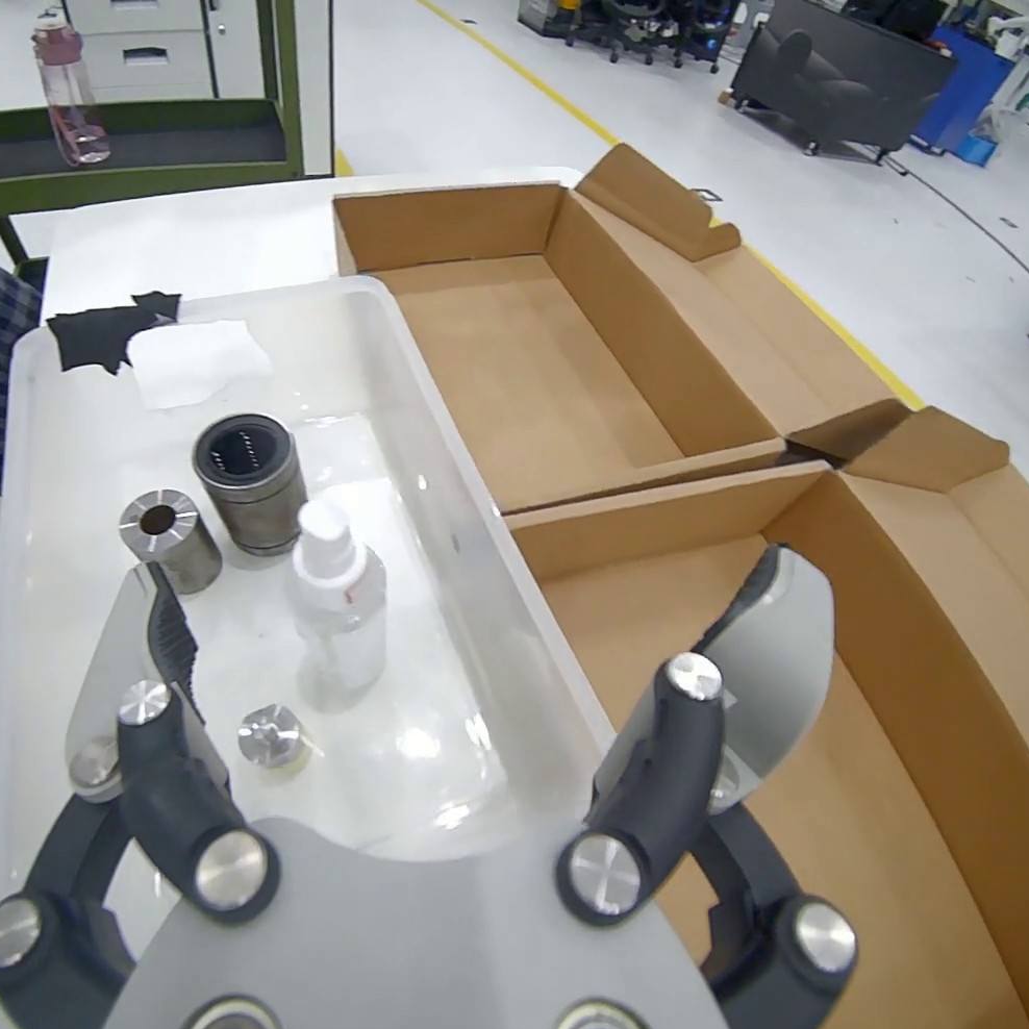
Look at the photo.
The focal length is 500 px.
Could you tell me how long the white paper located at x=191, y=359 is in the real world, in m? Round it. Just the number.
0.07

Given the white paper located at x=191, y=359 and the dark linear bearing located at x=251, y=481, return the one closer to the camera.
dark linear bearing

width of the white paper located at x=191, y=359, in m? Round it. Just the number.
0.05

0.05 m: is the little metal cap located at x=273, y=733 wider than that? (yes/no)
No.

Give me the depth of the small steel bushing located at x=169, y=542. Answer in m. Round it. Just the number.
0.24

